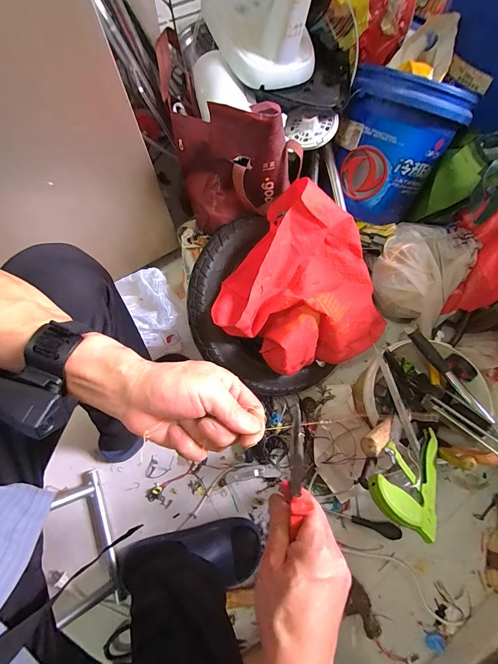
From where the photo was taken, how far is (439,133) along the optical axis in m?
0.612

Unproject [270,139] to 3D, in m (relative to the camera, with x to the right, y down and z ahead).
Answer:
(0.034, -0.309, 0.485)

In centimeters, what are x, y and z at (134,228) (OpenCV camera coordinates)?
(-27.6, -25.1, 73.0)

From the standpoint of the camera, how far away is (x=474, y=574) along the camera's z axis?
61.7 centimetres

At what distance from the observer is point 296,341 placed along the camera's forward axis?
1.688ft

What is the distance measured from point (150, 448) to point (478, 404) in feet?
2.214

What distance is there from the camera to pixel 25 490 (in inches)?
13.76

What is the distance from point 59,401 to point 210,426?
0.416ft

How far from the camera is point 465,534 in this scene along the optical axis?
0.631 metres

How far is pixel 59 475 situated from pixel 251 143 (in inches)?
31.00

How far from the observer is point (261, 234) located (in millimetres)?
596

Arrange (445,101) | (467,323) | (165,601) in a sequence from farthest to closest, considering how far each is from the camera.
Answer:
(467,323), (445,101), (165,601)

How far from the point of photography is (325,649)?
229mm

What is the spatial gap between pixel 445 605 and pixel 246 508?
42.8 cm

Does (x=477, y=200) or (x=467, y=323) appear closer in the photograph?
(x=477, y=200)

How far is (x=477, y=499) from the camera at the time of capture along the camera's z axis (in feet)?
2.148

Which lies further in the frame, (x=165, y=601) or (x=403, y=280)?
(x=403, y=280)

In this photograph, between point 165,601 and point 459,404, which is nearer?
point 165,601

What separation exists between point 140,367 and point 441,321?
732mm

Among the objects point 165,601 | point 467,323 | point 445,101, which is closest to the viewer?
point 165,601

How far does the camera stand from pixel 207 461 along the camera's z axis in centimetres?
68.6

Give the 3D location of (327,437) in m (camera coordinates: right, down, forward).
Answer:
(0.172, 0.231, 0.659)

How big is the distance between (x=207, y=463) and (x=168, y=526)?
0.145 m
